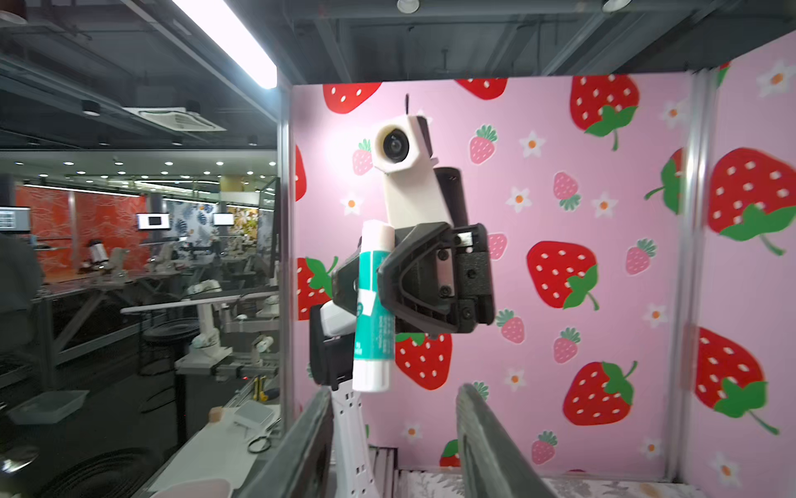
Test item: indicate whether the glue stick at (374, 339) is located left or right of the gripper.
left

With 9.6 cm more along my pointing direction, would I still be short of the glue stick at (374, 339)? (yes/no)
no

